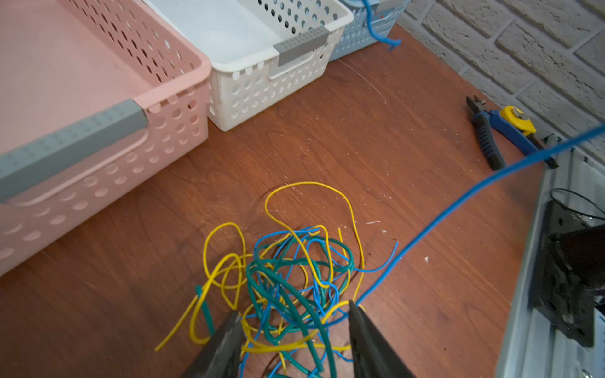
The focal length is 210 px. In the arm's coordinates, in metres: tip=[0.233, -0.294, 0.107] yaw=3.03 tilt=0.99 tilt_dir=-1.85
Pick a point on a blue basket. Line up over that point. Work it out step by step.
Blue basket: pixel (356, 38)
Where the gripper would land: (272, 316)
Gap right in the picture ~ 0.113 m
Gap up in the picture ~ 0.371 m
Picture right, in the arm's axes = (cos(yaw), sin(yaw)) = (cos(3.03), sin(3.03)) = (-0.994, 0.111)
Picture up, in the arm's axes = (-sin(yaw), cos(yaw)) = (-0.111, -0.994)
Move = gap right * picture right + gap up * picture up = 0.113 * (-0.994, 0.111) + 0.371 * (-0.111, -0.994) = (-0.154, -0.356) m
Target = tip + move = (0.233, -0.294) + (-0.154, -0.356) = (0.079, -0.650) m
Length of the move = sqrt((-0.154)**2 + (-0.356)**2) = 0.388 m
Lined up before the move (within 0.02 m)? 0.388 >= 0.02, so no
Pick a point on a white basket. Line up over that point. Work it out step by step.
White basket: pixel (267, 55)
Where the gripper would land: (272, 316)
Gap right in the picture ~ -0.025 m
Gap up in the picture ~ 0.187 m
Picture right, in the arm's axes = (cos(yaw), sin(yaw)) = (cos(3.03), sin(3.03)) = (-0.994, 0.111)
Picture up, in the arm's axes = (-sin(yaw), cos(yaw)) = (-0.111, -0.994)
Move = gap right * picture right + gap up * picture up = -0.025 * (-0.994, 0.111) + 0.187 * (-0.111, -0.994) = (0.004, -0.189) m
Target = tip + move = (0.233, -0.294) + (0.004, -0.189) = (0.237, -0.483) m
Length of the move = sqrt(0.004**2 + (-0.189)**2) = 0.189 m
Lined up before the move (within 0.02 m)? 0.189 >= 0.02, so no
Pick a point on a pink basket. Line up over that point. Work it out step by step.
Pink basket: pixel (89, 54)
Where the gripper would land: (272, 316)
Gap right in the picture ~ -0.216 m
Gap up in the picture ~ 0.239 m
Picture right, in the arm's axes = (cos(yaw), sin(yaw)) = (cos(3.03), sin(3.03)) = (-0.994, 0.111)
Picture up, in the arm's axes = (-sin(yaw), cos(yaw)) = (-0.111, -0.994)
Move = gap right * picture right + gap up * picture up = -0.216 * (-0.994, 0.111) + 0.239 * (-0.111, -0.994) = (0.188, -0.262) m
Target = tip + move = (0.233, -0.294) + (0.188, -0.262) = (0.421, -0.556) m
Length of the move = sqrt(0.188**2 + (-0.262)**2) = 0.322 m
Lined up before the move (within 0.02 m)? 0.322 >= 0.02, so no
